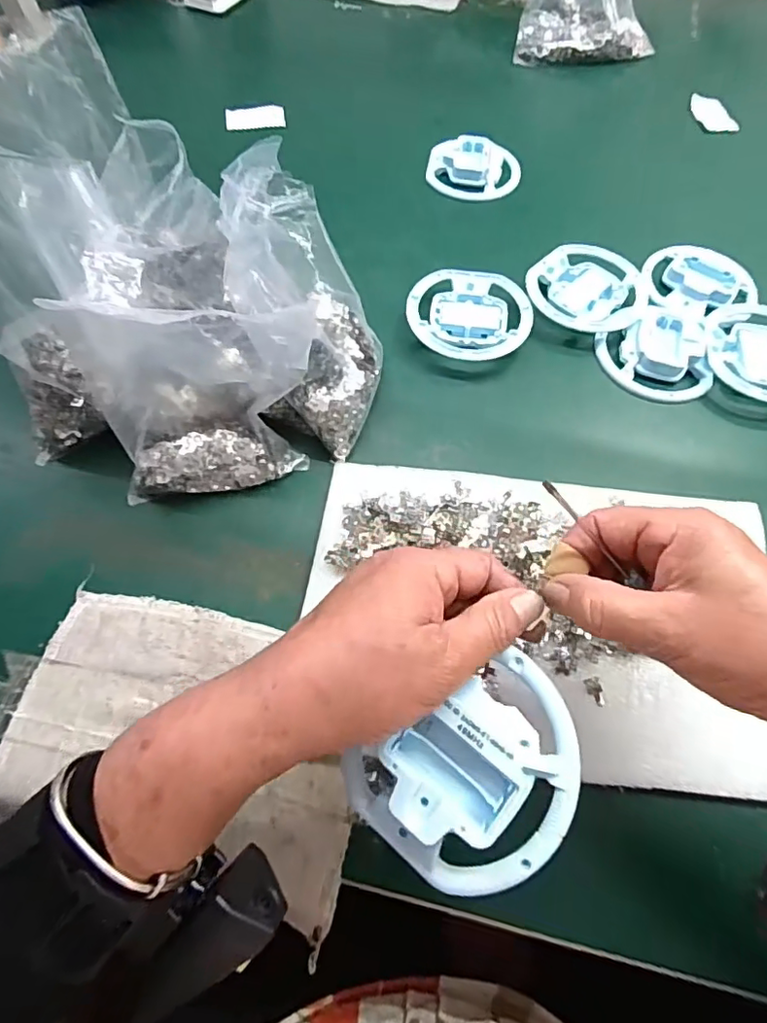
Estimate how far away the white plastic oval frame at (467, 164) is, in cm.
59.1
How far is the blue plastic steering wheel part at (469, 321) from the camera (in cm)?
47.7
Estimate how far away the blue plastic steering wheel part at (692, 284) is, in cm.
50.8
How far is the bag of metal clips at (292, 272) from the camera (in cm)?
37.6
